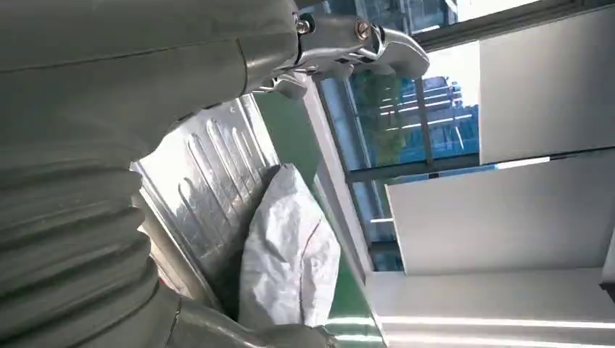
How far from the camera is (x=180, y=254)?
0.266 meters

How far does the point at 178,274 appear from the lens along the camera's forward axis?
271mm

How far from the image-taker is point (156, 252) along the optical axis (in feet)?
0.833

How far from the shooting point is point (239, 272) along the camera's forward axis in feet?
1.132

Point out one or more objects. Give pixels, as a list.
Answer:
- ribbed tray [211,167]
- parcel [289,253]

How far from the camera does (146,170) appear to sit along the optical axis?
0.250 metres
